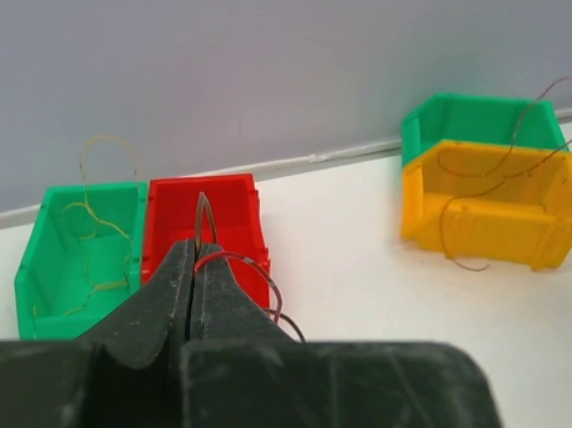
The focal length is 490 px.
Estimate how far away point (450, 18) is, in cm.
63.2
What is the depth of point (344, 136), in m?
0.719
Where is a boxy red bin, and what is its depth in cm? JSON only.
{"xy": [232, 196], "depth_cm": 56.7}
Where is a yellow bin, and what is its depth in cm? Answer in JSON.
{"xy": [527, 221], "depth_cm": 48.7}
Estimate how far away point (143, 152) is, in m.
0.665
